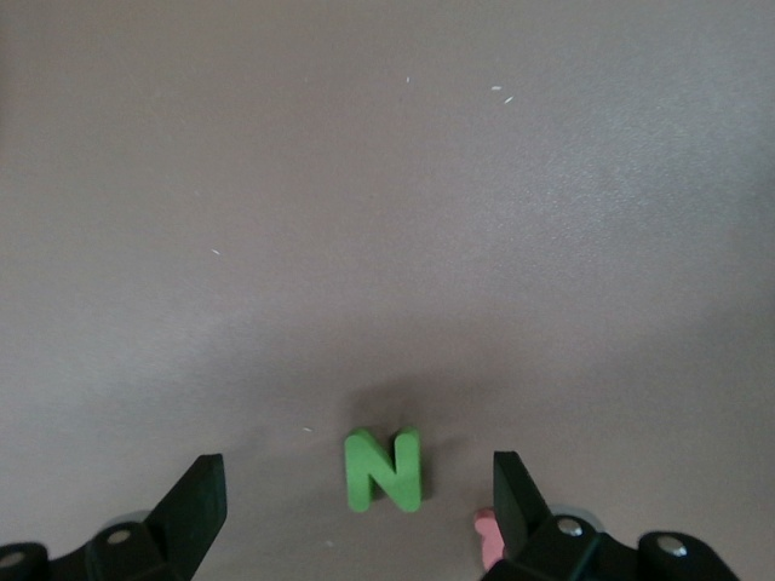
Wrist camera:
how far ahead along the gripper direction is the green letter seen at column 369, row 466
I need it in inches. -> ~0.9 inches
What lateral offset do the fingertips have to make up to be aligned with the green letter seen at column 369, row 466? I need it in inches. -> right by 0.1 inches
